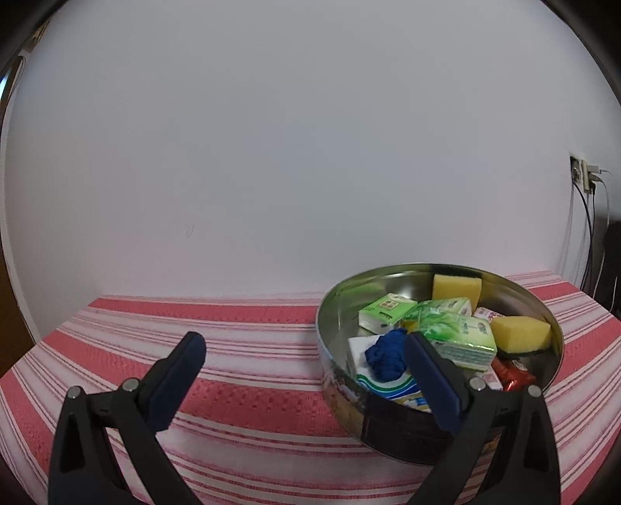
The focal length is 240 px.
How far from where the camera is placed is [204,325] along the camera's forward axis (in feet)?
1.11

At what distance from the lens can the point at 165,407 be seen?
0.06m

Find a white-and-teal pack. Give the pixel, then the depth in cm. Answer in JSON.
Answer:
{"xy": [388, 385], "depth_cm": 16.4}

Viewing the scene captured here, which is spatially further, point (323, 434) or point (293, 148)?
point (293, 148)

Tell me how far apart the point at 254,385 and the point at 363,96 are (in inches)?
16.31

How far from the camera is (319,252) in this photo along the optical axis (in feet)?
1.30

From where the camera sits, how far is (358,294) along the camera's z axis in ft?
1.01

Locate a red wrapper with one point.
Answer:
(512, 373)

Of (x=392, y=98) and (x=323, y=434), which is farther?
(x=392, y=98)

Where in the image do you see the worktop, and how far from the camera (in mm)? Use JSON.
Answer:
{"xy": [241, 323], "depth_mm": 344}

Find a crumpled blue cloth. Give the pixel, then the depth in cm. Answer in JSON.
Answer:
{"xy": [388, 356], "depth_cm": 17.0}

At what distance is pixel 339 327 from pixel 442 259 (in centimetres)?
24.7

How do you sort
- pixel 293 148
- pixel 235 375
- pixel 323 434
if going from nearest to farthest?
pixel 323 434 → pixel 235 375 → pixel 293 148

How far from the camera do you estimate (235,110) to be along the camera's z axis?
1.023 feet

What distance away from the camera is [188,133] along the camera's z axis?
0.33 m

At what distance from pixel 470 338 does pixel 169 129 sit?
0.51 metres

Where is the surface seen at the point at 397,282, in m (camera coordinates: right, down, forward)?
(0.130, 0.025, 0.325)

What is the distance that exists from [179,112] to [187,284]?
1.086ft

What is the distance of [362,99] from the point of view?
0.29 metres

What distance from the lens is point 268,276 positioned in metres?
0.42

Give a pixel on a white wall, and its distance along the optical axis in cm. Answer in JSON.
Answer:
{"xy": [272, 155], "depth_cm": 34.1}

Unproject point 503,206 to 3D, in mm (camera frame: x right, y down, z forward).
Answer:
(380, -113, 334)
